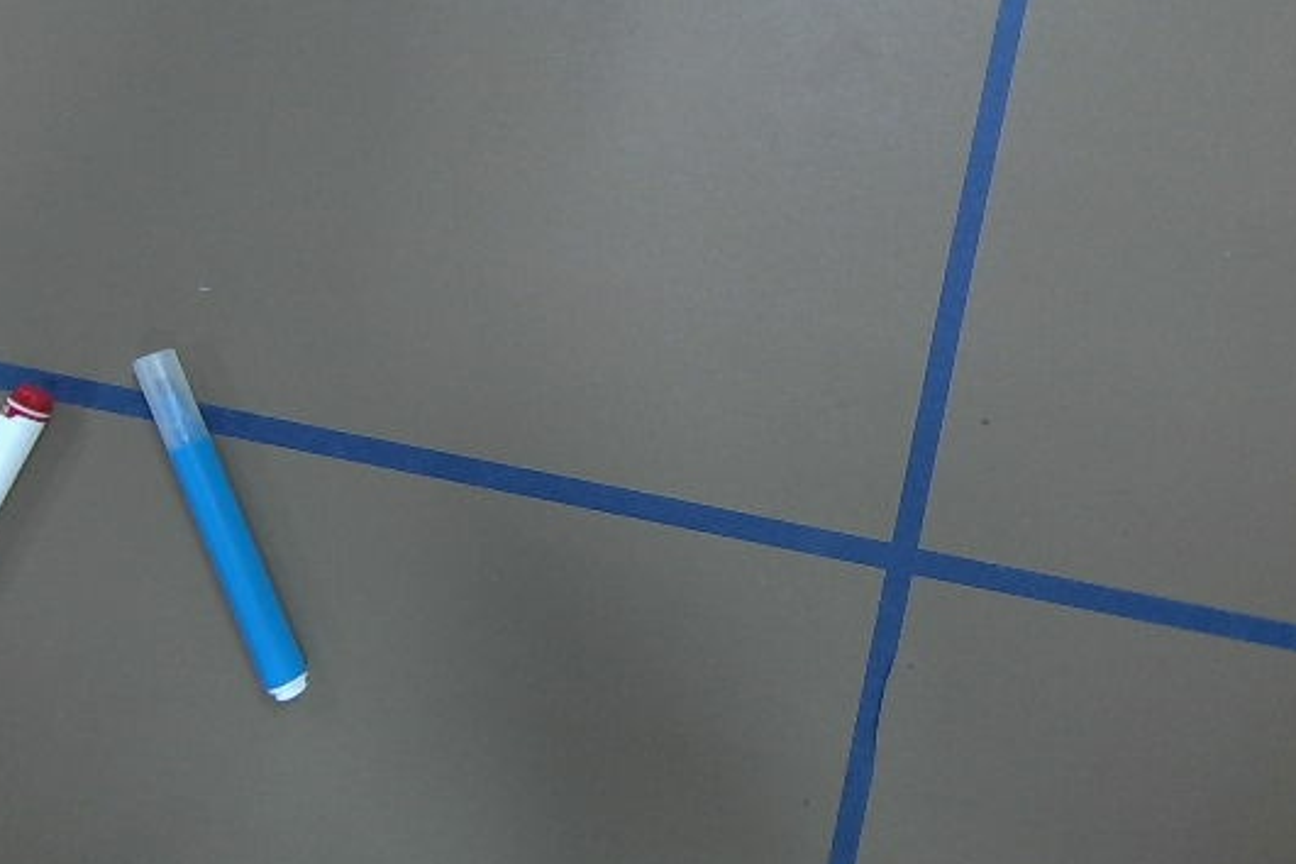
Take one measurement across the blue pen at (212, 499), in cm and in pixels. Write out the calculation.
Real size ≈ 13.2 cm
Endpoints: (154, 355), (292, 696)
Size in the image = √((292 − 154)² + (696 − 355)²) = 368 px
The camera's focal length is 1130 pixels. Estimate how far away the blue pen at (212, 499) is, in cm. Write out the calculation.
Depth = focal length × real size ÷ size in the image = 1130 × 13.2 ÷ 368 = 40.5 cm
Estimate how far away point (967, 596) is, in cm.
42.6
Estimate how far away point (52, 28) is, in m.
0.422
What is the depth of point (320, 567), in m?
0.417
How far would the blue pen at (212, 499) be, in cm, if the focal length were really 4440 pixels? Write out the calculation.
Depth = focal length × real size ÷ size in the image = 4440 × 13.2 ÷ 368 = 159.3 cm
